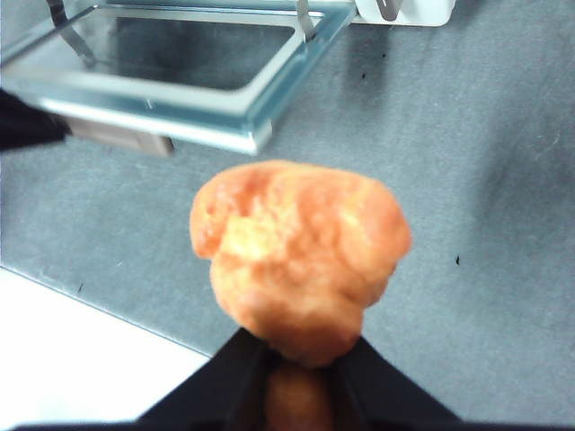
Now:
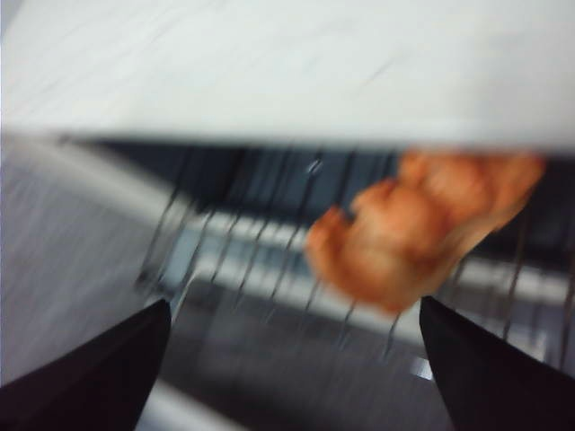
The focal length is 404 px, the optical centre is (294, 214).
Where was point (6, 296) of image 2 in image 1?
out of view
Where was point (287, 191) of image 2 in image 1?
out of view
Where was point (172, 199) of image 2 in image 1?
out of view
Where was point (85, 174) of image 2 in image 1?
out of view
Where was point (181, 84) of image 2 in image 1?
out of view
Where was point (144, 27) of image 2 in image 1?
out of view
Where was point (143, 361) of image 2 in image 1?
on the gripper
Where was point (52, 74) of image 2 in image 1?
out of view
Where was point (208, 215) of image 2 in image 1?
out of view
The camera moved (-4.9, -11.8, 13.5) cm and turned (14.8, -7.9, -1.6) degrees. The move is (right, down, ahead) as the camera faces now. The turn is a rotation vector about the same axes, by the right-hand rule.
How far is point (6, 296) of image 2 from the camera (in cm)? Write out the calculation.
Same point in image 1: out of view, so can't triangulate
Depth by eye ≈ 49.4 cm
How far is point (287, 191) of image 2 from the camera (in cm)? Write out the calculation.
Same point in image 1: out of view, so can't triangulate
Depth by eye ≈ 32.9 cm
